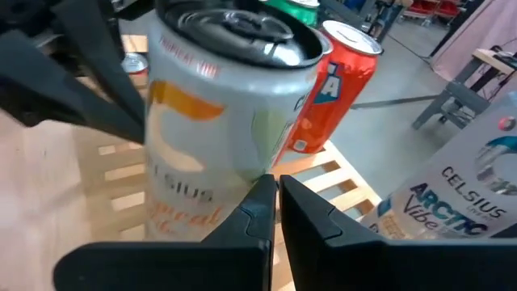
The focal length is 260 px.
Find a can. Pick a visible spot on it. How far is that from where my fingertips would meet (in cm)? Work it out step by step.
Where the fingertips would meet: at (282, 187), depth ≈ 10.9 cm
Can: at (352, 64), depth ≈ 20.9 cm
Ahead = object depth - fingertip depth = 20.9 - 10.9 = 10.0 cm
Right of the fingertips ≈ 6.6 cm
Down from the fingertips ≈ -8.1 cm
Straight-line distance = √(ahead² + right² + down²) = √(10.0² + 6.6² + (-8.1)²) = 14.5 cm
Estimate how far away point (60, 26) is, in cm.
12.3
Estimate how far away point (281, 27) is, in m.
0.086
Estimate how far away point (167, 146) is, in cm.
9.2
